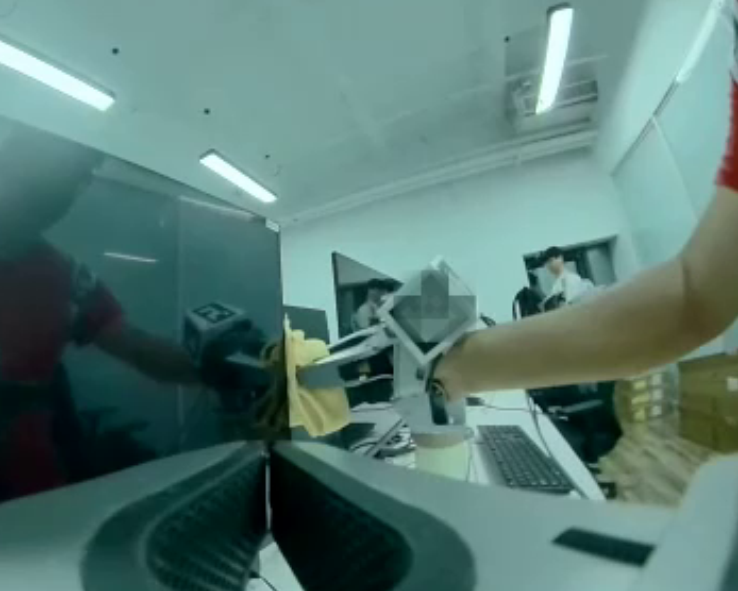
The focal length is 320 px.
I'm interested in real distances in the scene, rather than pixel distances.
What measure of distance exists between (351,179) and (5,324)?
14.422 ft

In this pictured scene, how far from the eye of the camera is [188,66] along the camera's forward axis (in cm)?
203.2

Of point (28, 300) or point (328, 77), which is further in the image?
point (328, 77)

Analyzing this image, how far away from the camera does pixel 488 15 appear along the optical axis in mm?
2415

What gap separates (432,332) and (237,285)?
0.192 meters

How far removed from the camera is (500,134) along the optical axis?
12.440 ft

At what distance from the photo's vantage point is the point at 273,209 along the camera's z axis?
14.614 ft

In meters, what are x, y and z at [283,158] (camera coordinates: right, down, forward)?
(-0.976, -1.706, 3.671)

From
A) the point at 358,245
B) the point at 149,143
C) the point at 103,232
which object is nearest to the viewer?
the point at 103,232

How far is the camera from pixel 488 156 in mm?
3639

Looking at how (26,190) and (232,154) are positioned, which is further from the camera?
(232,154)

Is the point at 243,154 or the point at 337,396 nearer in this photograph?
the point at 337,396

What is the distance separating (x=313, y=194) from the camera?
4326 millimetres

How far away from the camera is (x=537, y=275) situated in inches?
135.76

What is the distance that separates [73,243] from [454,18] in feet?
11.084

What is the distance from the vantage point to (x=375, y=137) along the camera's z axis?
3.712 metres

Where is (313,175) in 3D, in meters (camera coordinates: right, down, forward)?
(-0.692, -1.642, 4.187)

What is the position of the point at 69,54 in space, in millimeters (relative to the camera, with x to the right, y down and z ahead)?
(-2148, -1935, 1364)

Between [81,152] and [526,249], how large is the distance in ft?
13.302

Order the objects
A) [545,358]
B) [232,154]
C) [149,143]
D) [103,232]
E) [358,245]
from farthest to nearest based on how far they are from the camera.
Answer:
[358,245]
[232,154]
[149,143]
[545,358]
[103,232]

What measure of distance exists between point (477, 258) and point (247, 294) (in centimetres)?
378.6

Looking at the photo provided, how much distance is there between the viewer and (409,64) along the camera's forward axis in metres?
2.767

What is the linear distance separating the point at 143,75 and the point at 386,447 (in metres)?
3.140
